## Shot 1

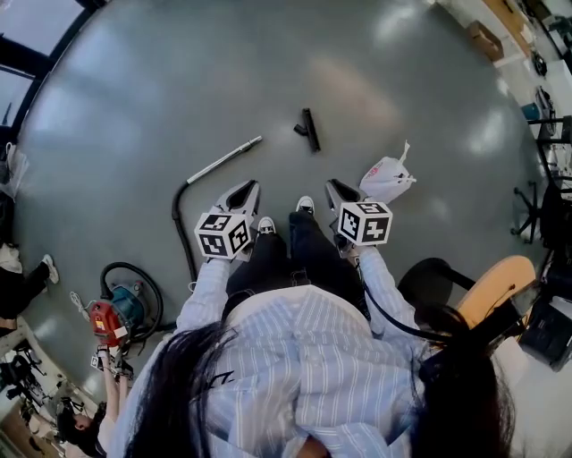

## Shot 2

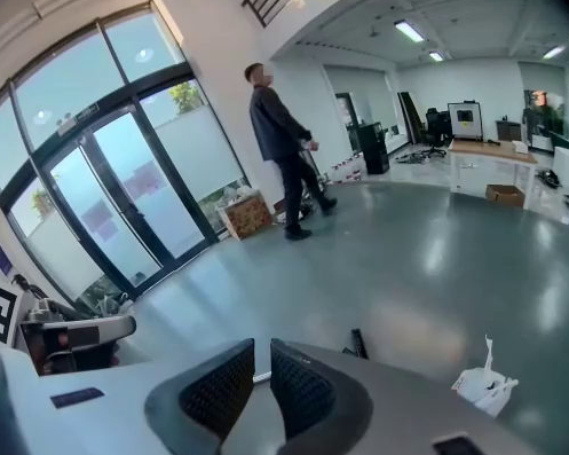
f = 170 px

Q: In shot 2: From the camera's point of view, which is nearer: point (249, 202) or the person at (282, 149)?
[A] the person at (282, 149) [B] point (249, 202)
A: A
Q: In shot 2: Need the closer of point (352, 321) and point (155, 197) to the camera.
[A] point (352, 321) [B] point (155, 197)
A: A
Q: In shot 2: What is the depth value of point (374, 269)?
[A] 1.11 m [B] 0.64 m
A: A
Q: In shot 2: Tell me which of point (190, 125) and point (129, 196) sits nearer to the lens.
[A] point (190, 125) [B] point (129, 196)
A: B
